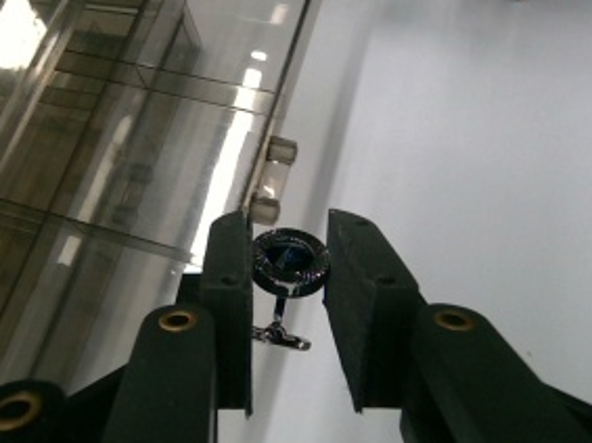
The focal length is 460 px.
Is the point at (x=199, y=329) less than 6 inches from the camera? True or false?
true

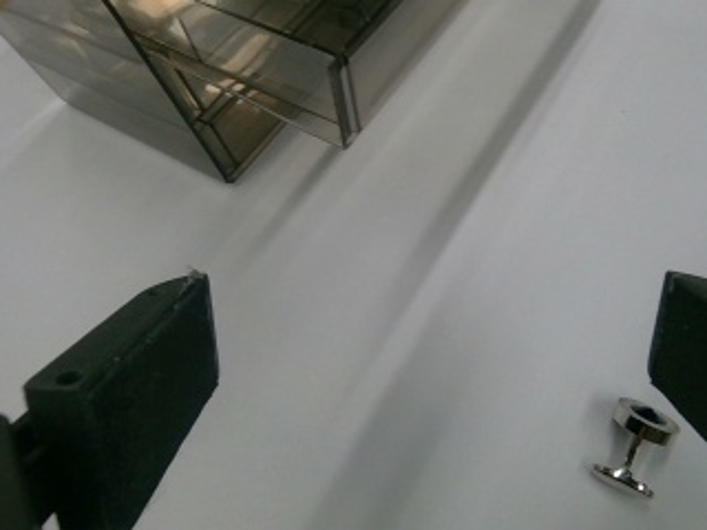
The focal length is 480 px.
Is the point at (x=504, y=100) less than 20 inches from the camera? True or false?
true

